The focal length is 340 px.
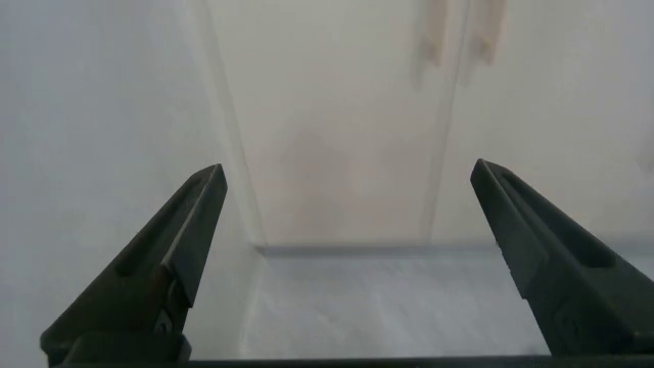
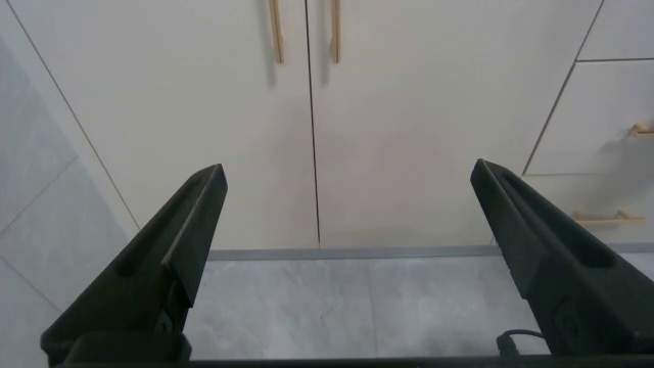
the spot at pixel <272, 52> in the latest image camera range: 47.9 cm
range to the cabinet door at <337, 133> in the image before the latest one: 62.6 cm
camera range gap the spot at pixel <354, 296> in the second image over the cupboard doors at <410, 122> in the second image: 23.5 cm
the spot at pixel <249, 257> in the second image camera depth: 86.9 cm
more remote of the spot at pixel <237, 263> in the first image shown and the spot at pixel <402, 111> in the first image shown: the spot at pixel <237, 263> in the first image shown
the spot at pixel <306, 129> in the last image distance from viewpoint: 56.4 cm
